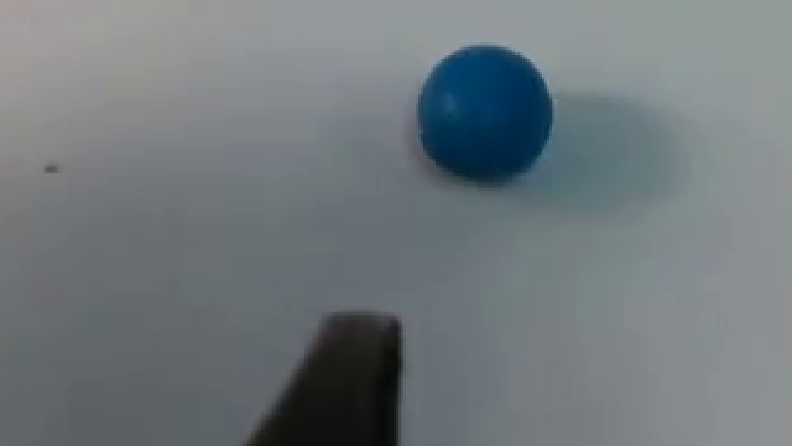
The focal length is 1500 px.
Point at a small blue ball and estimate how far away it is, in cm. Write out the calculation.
Pixel: (486, 110)
Opposite edges: (485, 45), (485, 182)
Span in pixels = 182 - 45 = 137 px
Physical span ~ 4.1 cm
Distance from the camera = focal length * physical span / span in pixels = 1500 * 4.1 / 137 = 44.9 cm
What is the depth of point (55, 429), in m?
0.43
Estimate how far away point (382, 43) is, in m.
0.49
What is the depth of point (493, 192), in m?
0.47
